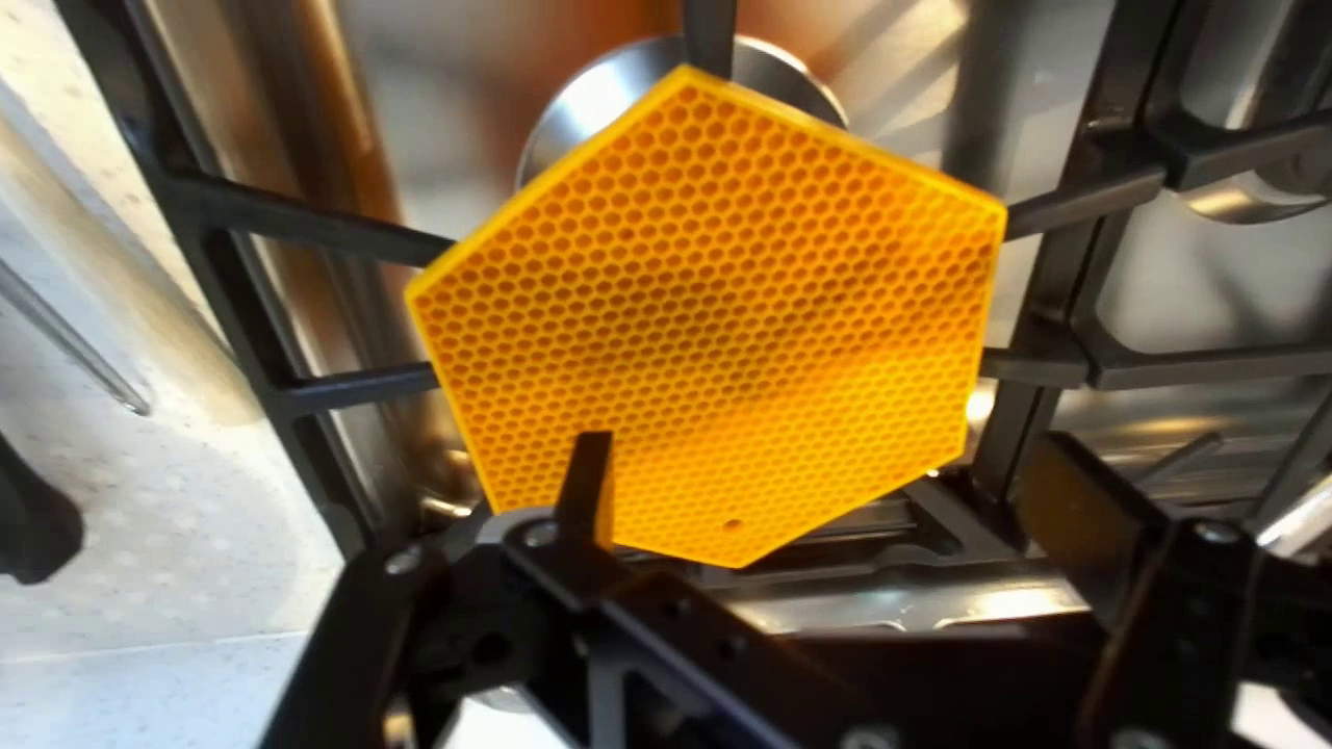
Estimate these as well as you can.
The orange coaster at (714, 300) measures 165mm across.
